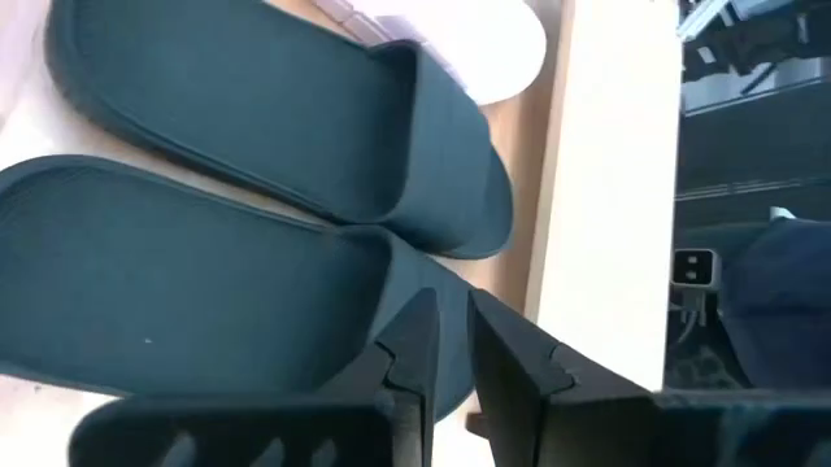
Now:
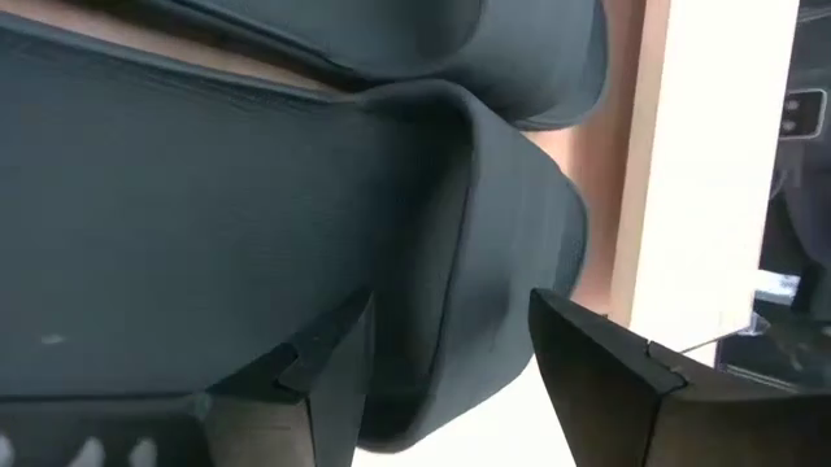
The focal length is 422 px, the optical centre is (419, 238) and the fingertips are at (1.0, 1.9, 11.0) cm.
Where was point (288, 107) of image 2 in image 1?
[297, 232]
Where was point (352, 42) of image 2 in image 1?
[336, 198]
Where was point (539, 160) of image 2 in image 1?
[442, 276]
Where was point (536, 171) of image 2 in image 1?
[439, 283]
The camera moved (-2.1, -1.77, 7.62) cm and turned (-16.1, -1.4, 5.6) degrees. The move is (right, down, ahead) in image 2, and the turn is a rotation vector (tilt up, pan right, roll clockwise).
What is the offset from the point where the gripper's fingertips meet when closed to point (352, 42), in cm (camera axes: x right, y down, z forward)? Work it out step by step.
Match in image 1: (336, 198)
Lens distortion: small
With the camera's turn undone = (336, 198) rotated by (16.1, 1.4, -5.6) degrees = (332, 81)
Disparity in y = 81 - 42 = 39 px
Pixels from centre = 81 - 238 = -157 px
Depth = (focal length × move down - pixels from centre × move ahead) / disparity = (422 × (-1.77) - (-157) × 7.62) / 39 = (-746.94 - (-1196.34)) / 39 = 449.4 / 39 = 11.5 cm
Right of the camera = (x - centre x) × depth / focal length = (352 - 419) × 11.5 / 422 = -1.8 cm
Down from the camera = (y - centre y) × depth / focal length = (42 - 238) × 11.5 / 422 = -5.3 cm
From the fingertips = (right, down, depth) - fingertips = (-1.8, -5.3, 11.5) - (1.0, 1.9, 11.0) = (-2.8, -7.2, 0.5) cm
Would the fingertips close on that exact spot? no
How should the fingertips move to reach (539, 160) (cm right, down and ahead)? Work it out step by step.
Match in image 1: (442, 276)
Lens distortion: small
With the camera's turn undone = (442, 276) rotated by (16.1, 1.4, -5.6) degrees = (451, 153)
Disparity in x = 451 - 539 = -88 px
Pixels from centre = 451 - 419 = 32 px
Depth = (focal length × move right - pixels from centre × move ahead) / disparity = (422 × (-2.1) - 32 × 7.62) / (-88) = (-886.2 - 243.84) / (-88) = -1130.04 / (-88) = 12.8 cm
Right of the camera = (x - centre x) × depth / focal length = (539 - 419) × 12.8 / 422 = 3.6 cm
Down from the camera = (y - centre y) × depth / focal length = (160 - 238) × 12.8 / 422 = -2.4 cm
From the fingertips = (right, down, depth) - fingertips = (3.6, -2.4, 12.8) - (1.0, 1.9, 11.0) = (2.6, -4.3, 1.8) cm
Would the fingertips close on that exact spot? no
